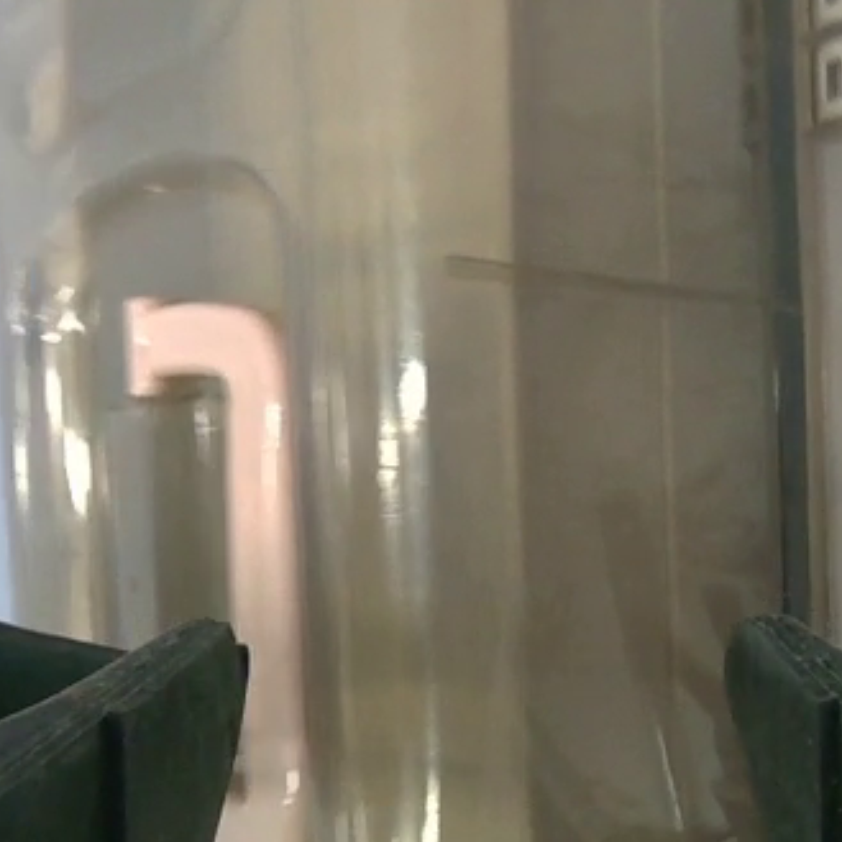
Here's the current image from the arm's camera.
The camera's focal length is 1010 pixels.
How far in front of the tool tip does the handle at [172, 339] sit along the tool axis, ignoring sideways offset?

about 7.9 cm

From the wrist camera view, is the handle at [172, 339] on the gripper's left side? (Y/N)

Y

